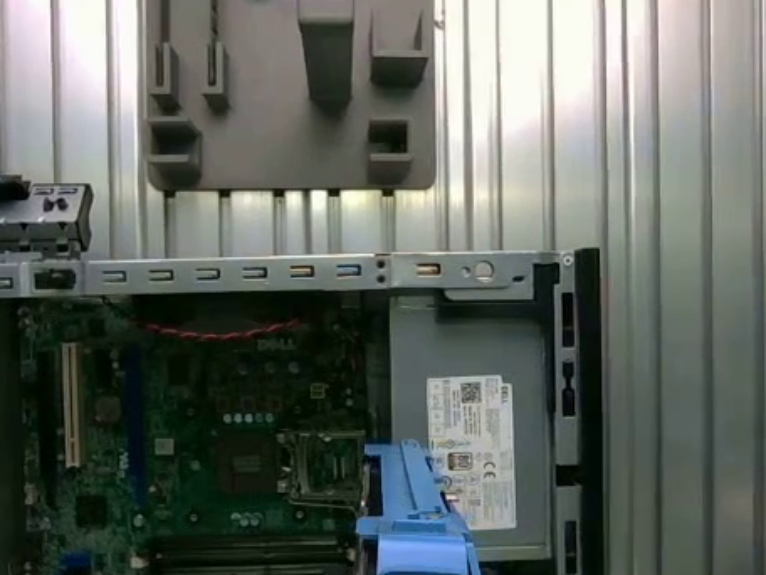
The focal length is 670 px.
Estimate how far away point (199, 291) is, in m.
0.312
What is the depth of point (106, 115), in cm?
48.2
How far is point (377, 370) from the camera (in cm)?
46.7
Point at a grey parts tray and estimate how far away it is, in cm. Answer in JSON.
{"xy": [239, 116], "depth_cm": 47.5}
